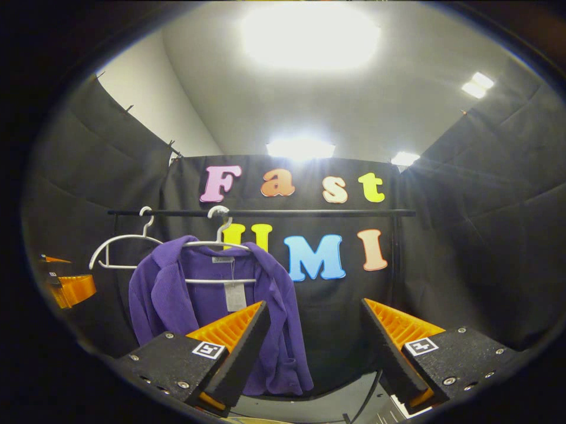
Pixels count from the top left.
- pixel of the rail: (x=318, y=212)
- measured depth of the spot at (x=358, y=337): 0.767 m
